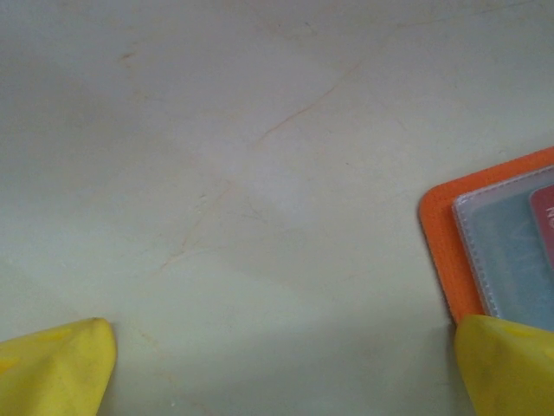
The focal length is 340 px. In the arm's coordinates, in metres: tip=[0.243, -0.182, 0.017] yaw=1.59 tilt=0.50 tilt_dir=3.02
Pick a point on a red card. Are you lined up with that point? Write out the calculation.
Red card: pixel (541, 207)
Spot straight below the gripper: (282, 331)
Error right in the picture ≈ 0.076 m
Error up in the picture ≈ 0.035 m
Picture right, in the arm's axes = (cos(yaw), sin(yaw)) = (cos(1.59), sin(1.59)) = (-0.019, 1.000)
Picture up, in the arm's axes = (-sin(yaw), cos(yaw)) = (-1.000, -0.019)
Move = error right * picture right + error up * picture up = 0.076 * (-0.019, 1.000) + 0.035 * (-1.000, -0.019) = (-0.036, 0.075) m
New position = tip + move = (0.243, -0.182) + (-0.036, 0.075) = (0.207, -0.107) m
Length of the move = sqrt((-0.036)^2 + 0.075^2) = 0.083 m
Lined up (within 0.02 m)? 0.083 >= 0.02, so no
